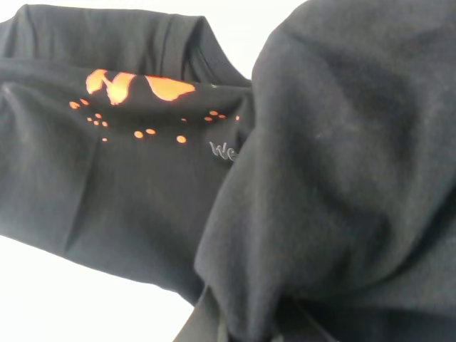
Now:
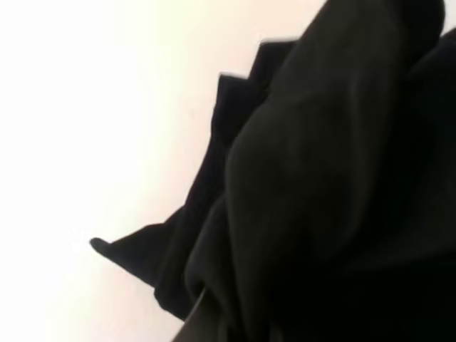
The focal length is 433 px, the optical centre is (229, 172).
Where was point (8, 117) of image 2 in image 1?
out of view
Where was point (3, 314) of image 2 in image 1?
out of view
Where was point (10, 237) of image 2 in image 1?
out of view
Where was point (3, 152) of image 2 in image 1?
out of view
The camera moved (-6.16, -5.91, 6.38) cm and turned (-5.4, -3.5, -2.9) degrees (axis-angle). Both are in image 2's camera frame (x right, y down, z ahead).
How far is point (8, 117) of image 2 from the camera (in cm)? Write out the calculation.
Same point in image 1: out of view, so can't triangulate
Depth ≈ 27.7 cm
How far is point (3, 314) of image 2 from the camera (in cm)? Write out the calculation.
Same point in image 1: out of view, so can't triangulate
Depth ≈ 28.4 cm
